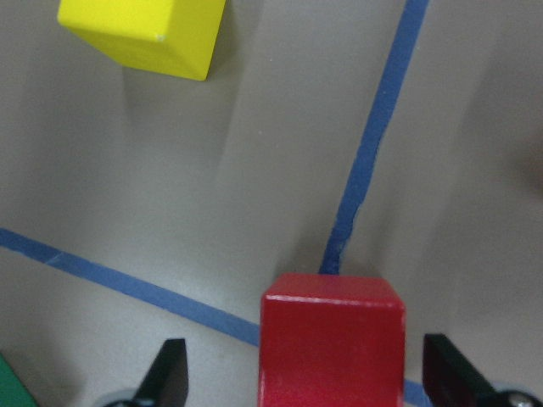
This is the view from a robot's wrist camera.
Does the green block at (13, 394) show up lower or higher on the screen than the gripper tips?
lower
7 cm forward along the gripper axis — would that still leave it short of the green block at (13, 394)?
no
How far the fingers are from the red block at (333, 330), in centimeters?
about 3.0 cm
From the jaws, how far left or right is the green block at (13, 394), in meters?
0.146 m left
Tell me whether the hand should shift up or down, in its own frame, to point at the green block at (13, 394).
down
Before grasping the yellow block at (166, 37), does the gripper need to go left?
yes
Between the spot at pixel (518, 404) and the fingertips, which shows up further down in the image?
the spot at pixel (518, 404)
